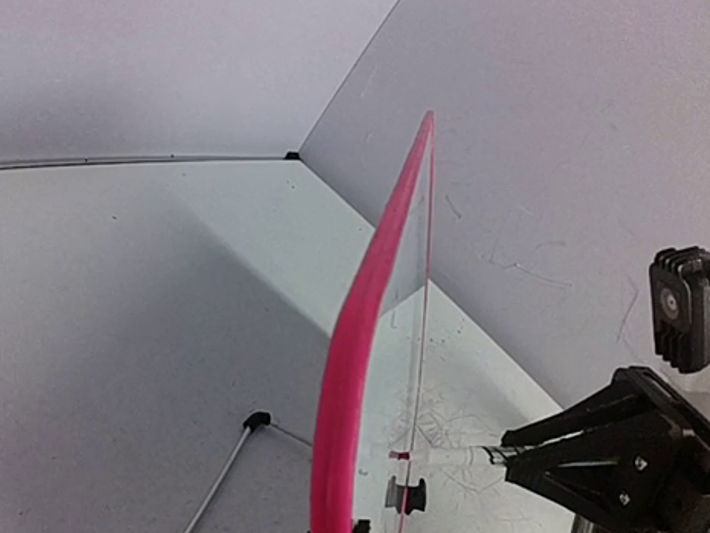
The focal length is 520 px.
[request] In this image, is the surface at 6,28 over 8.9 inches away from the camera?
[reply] yep
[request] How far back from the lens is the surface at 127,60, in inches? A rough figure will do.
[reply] Roughly 21 inches from the viewpoint.
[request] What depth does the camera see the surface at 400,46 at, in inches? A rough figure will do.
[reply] 34 inches or so.
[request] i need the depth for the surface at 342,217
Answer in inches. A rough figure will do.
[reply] The surface at 342,217 sits about 34 inches away.
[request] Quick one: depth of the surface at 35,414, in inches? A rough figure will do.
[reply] 12 inches from the camera.
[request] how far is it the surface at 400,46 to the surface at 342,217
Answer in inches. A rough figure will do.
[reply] About 13 inches apart.
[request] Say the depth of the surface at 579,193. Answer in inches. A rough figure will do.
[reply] Close to 30 inches.
